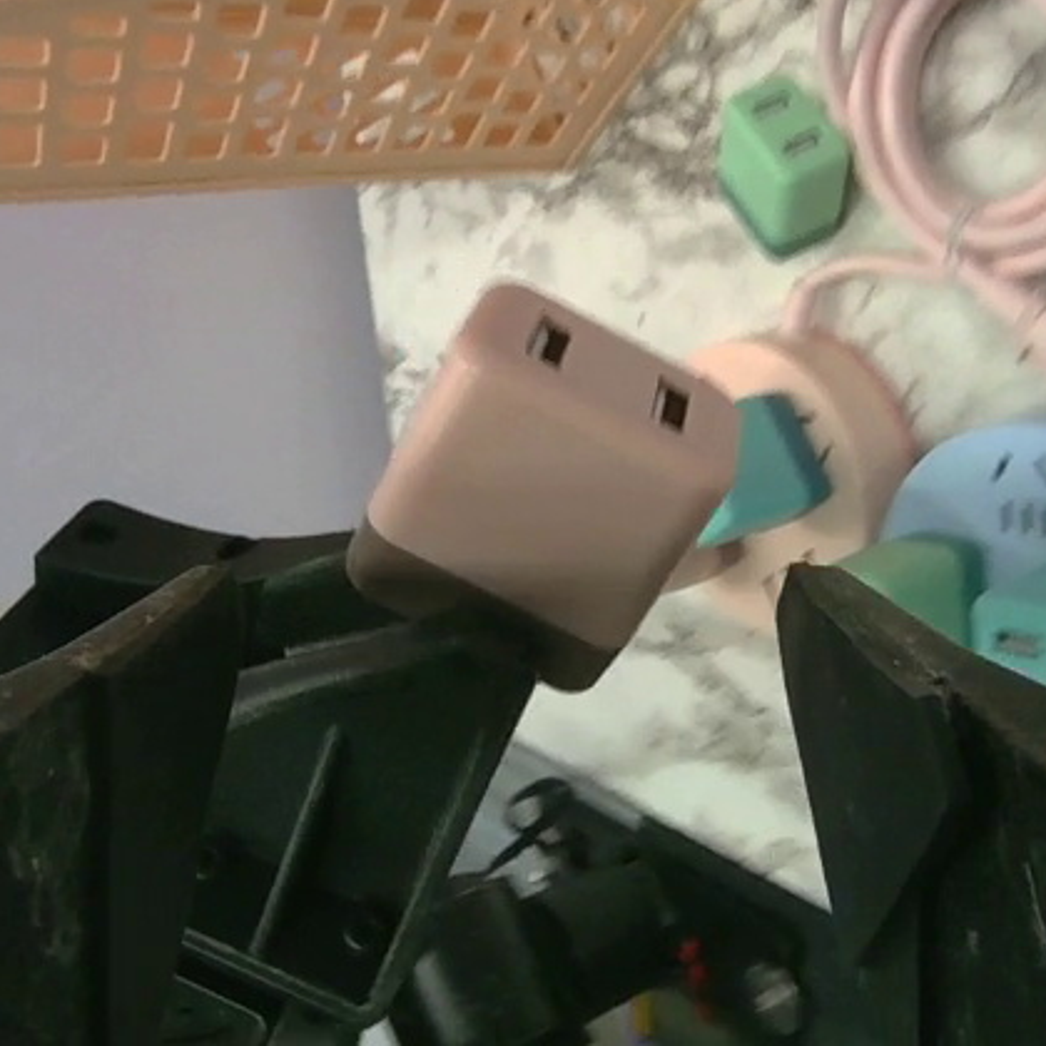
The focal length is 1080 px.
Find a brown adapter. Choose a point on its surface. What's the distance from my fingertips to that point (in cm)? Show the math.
Where the fingertips would meet: pixel (513, 589), depth ~ 14.9 cm
Brown adapter: pixel (551, 491), depth ~ 13.8 cm
Ahead = object depth - fingertip depth = 13.8 - 14.9 = -1.1 cm
Right of the fingertips ~ 0.5 cm
Down from the fingertips ~ -1.4 cm
Distance = sqrt(ahead**2 + right**2 + down**2) = sqrt((-1.1)**2 + 0.5**2 + (-1.4)**2) = 1.8 cm
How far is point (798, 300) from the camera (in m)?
0.369
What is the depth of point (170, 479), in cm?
66.9
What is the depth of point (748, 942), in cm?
47.4
